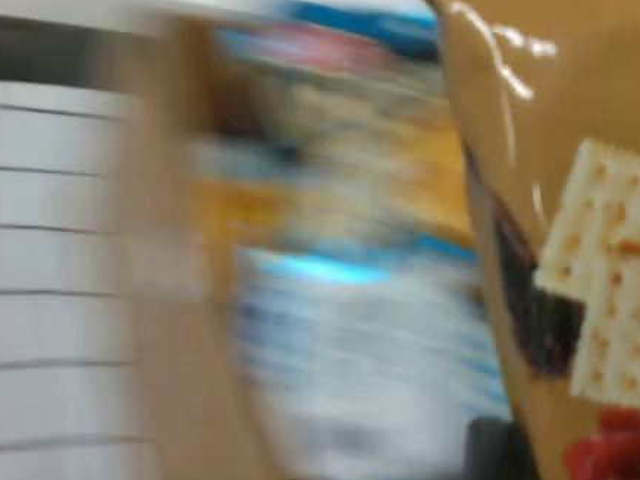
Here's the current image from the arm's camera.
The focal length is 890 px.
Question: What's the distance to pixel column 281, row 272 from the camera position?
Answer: About 37.0 cm.

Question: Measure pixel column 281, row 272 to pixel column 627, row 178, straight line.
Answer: About 28.8 cm.

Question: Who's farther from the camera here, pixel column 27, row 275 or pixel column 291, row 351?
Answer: Pixel column 27, row 275.

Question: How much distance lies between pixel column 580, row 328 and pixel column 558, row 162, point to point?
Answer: About 1.7 cm.

